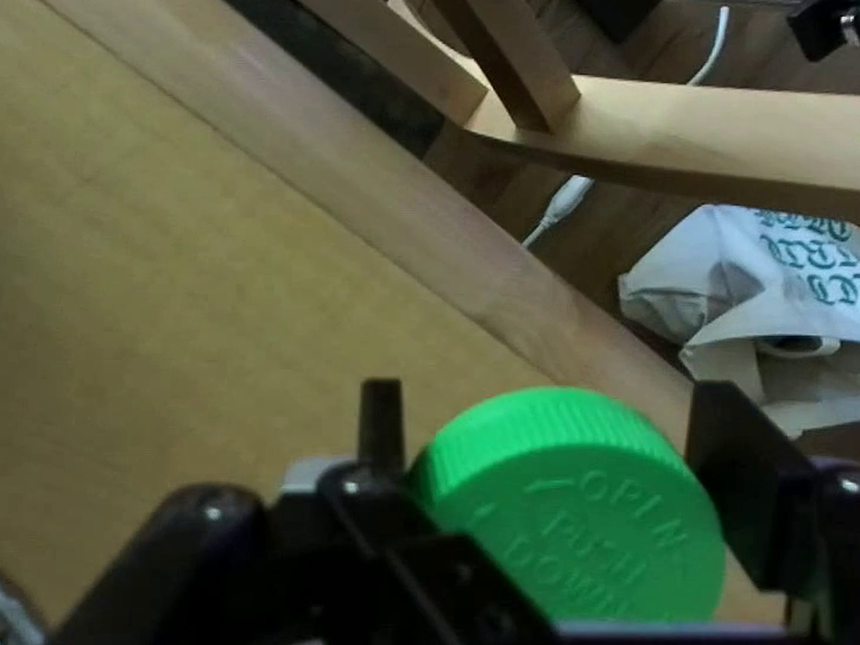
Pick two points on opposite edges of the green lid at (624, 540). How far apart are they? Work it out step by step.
True size ≈ 5.8 cm
Endpoints: (467, 411), (713, 612)
Size in pixels = √((713 − 467)² + (612 − 411)²) = 318 px
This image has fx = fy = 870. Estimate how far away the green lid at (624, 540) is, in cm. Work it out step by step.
Distance = focal length × true size ÷ size in pixels = 870 × 5.8 ÷ 318 = 15.9 cm
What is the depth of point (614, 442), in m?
0.148
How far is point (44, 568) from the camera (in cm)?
27.3
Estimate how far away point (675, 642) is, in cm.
9.4
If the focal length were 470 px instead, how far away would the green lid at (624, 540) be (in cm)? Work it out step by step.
Distance = focal length × true size ÷ size in pixels = 470 × 5.8 ÷ 318 = 8.6 cm
